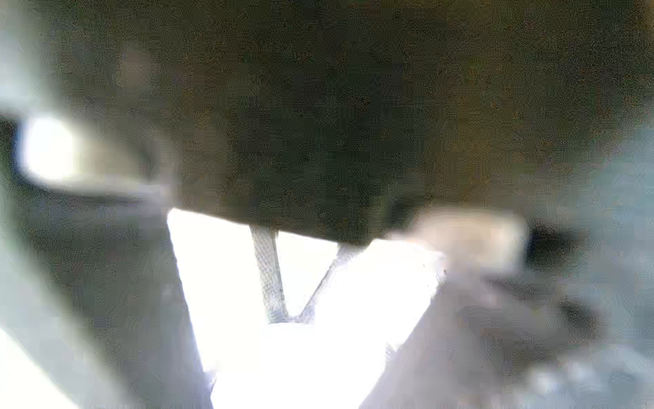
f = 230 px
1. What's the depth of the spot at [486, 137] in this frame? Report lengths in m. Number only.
0.034
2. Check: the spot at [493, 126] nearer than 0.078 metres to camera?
yes
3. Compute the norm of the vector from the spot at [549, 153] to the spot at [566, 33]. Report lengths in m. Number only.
0.012
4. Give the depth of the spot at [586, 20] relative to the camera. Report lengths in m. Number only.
0.027
